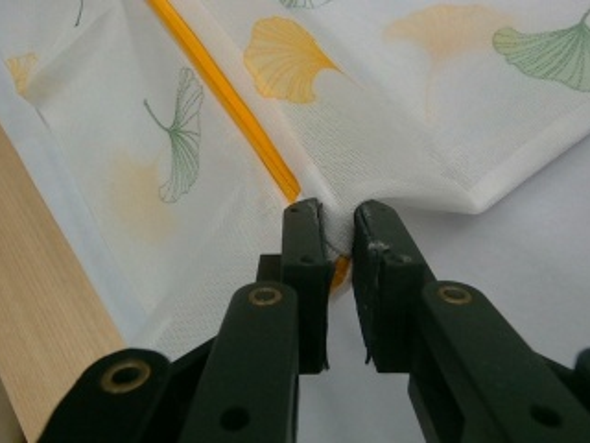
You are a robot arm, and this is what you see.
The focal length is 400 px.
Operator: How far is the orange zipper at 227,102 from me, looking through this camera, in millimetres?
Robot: 161 mm
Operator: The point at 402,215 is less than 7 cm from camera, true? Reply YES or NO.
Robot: NO
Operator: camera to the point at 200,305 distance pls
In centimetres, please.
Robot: 16.1 cm
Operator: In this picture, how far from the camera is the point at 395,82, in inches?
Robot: 6.6 in
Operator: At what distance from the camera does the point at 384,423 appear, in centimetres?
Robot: 13.1 cm
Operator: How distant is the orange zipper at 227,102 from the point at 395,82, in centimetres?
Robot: 7.1 cm
